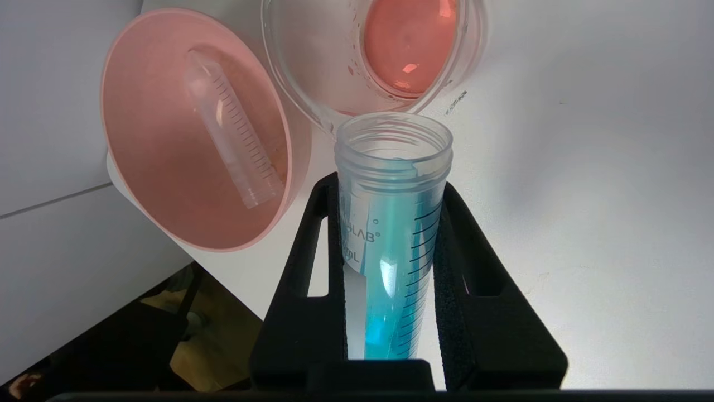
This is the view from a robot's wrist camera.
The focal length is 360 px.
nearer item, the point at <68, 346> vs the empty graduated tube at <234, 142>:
empty graduated tube at <234, 142>
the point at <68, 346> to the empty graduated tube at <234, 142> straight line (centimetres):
102
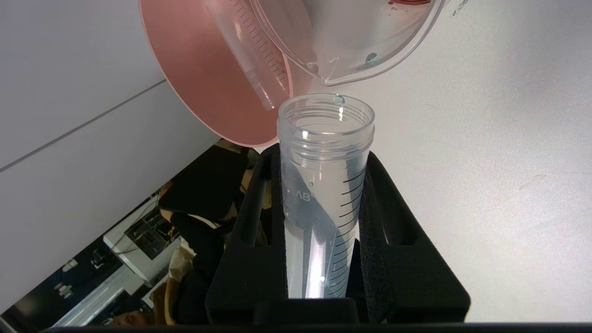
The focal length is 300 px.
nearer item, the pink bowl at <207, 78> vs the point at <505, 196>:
point at <505, 196>
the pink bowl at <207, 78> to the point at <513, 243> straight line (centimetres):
31
